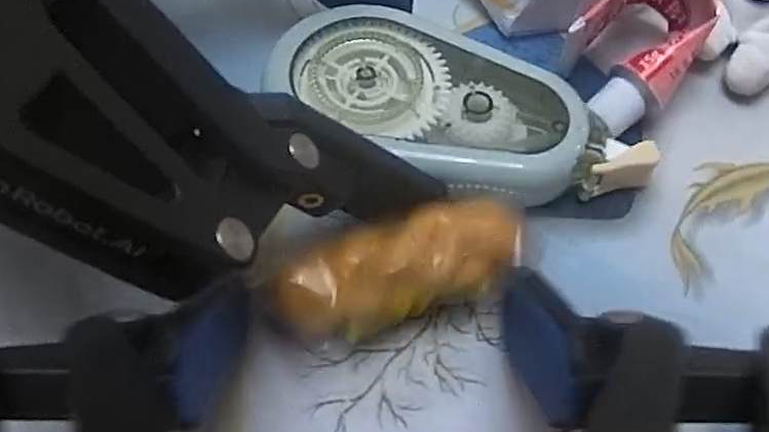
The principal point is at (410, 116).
I need the 3D location of the small orange snack in the camera's coordinate frame (x right, y down, z forward). What is it in centimeters?
Answer:
(-0.3, 3.5, 15.0)
